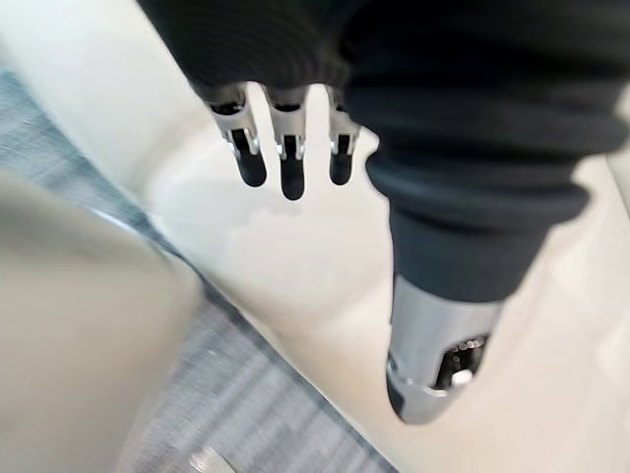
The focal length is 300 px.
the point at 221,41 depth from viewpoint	6.2 centimeters
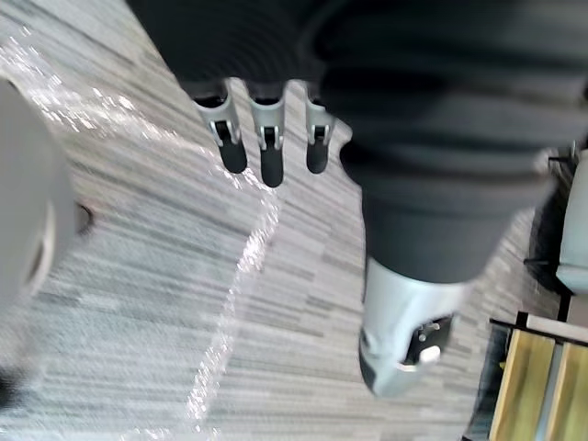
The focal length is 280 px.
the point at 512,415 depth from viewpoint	109.8 centimeters
